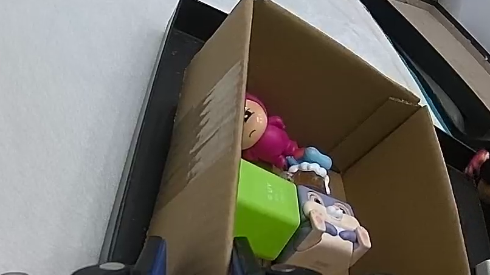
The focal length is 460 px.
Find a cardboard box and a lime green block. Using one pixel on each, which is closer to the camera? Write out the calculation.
Cardboard box: at (338, 105), depth ~ 30.7 cm
Lime green block: at (267, 212), depth ~ 22.9 cm
Comparison: 22.9 < 30.7
Closer to the camera: lime green block
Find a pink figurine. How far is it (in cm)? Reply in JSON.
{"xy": [267, 141], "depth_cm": 29.4}
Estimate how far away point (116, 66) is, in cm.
32.7
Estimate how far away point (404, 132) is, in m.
0.305
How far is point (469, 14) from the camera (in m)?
0.952
